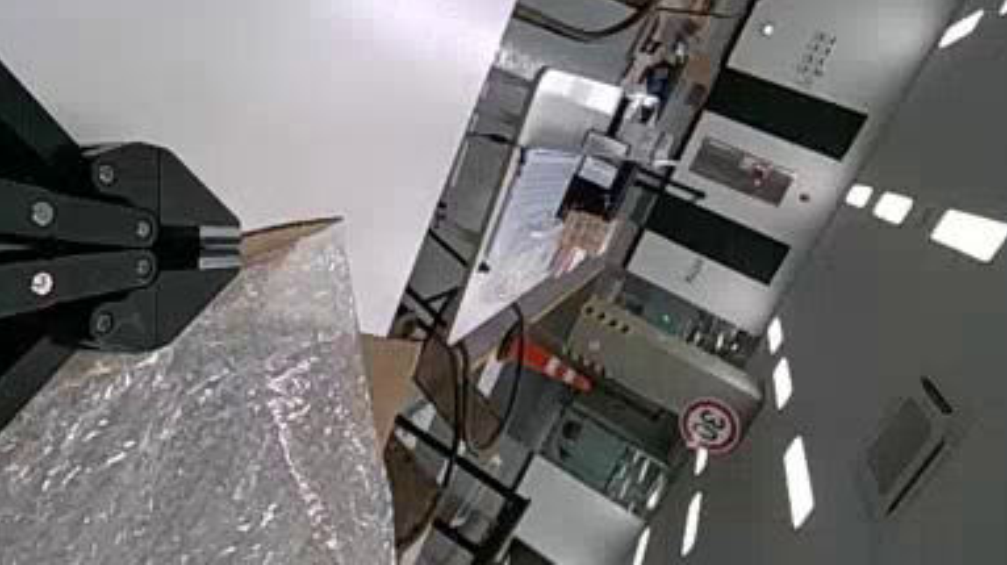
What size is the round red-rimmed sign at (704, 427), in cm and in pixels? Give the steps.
Actual span ≈ 43.5 cm
Opposite edges: (682, 427), (740, 427)
Span in pixels = 740 − 682 = 58 px
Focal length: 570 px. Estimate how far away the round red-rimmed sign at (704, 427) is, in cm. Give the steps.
Depth = focal length × actual span / span in pixels = 570 × 43.5 / 58 = 427.5 cm
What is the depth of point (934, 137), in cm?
606.5
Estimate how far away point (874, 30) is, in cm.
816.1
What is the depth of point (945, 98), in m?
6.37
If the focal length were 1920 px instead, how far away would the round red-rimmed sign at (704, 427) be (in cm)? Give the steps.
Depth = focal length × actual span / span in pixels = 1920 × 43.5 / 58 = 1440.0 cm
